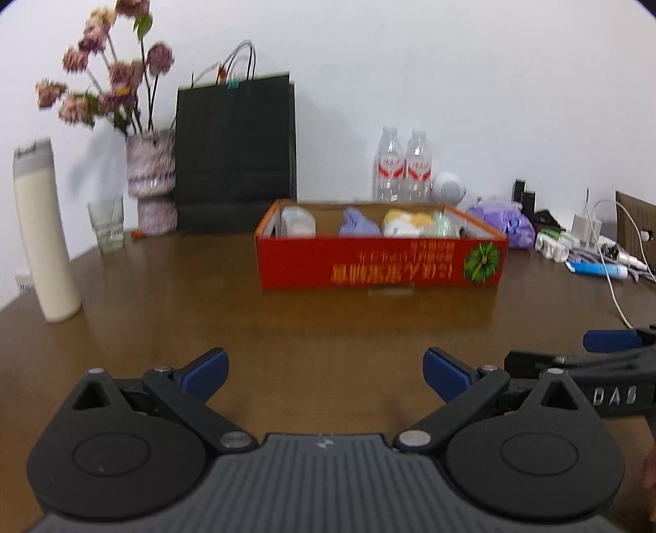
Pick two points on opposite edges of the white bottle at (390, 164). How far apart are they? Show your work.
True size: about 6.7 cm
Opposite edges: (374, 163), (405, 166)
Size in pixels = sqrt((405 - 374)^2 + (166 - 163)^2) = 31 px
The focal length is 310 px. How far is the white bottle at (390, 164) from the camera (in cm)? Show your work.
Depth = focal length * true size / size in pixels = 310 * 6.7 / 31 = 67.0 cm
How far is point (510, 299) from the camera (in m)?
0.354
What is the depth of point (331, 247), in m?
0.347
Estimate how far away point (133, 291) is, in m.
0.365
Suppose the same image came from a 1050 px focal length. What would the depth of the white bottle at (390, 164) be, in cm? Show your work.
Depth = focal length * true size / size in pixels = 1050 * 6.7 / 31 = 226.9 cm
